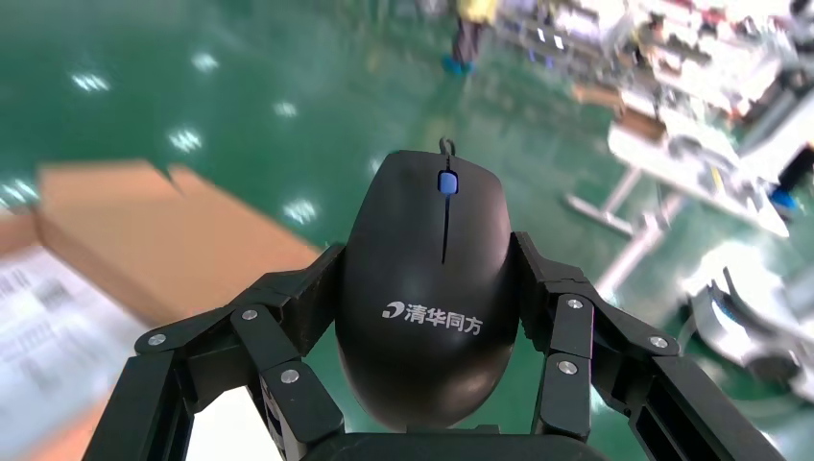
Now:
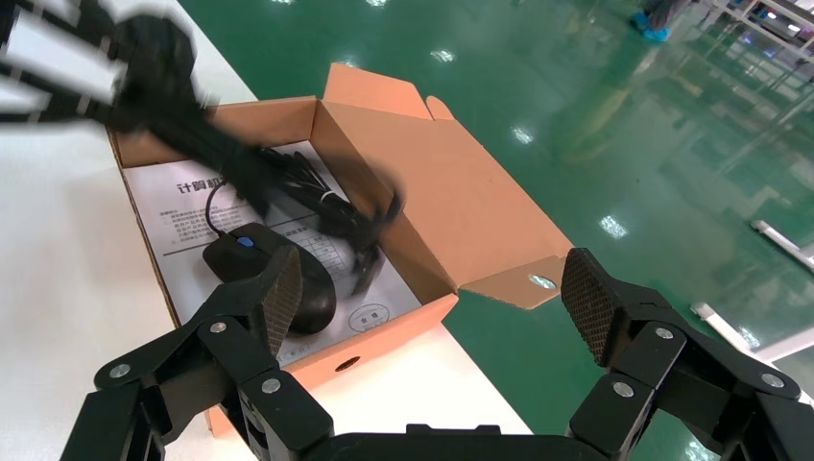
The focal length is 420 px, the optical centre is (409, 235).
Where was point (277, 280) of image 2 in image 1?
on the gripper
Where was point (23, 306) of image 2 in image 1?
out of view
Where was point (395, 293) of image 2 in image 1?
hidden
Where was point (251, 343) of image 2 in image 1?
on the gripper
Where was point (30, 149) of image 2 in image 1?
out of view
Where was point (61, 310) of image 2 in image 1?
out of view
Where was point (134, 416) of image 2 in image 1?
on the gripper
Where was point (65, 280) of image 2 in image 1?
out of view
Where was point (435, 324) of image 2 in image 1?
hidden
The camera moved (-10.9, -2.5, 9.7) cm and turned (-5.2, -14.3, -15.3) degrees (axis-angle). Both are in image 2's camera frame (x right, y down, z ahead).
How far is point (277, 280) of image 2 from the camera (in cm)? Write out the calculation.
Match in image 1: it moves with the camera, so can't triangulate
Depth ≈ 12.4 cm
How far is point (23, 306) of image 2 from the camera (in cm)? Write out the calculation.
Match in image 1: out of view, so can't triangulate
Depth ≈ 26.7 cm
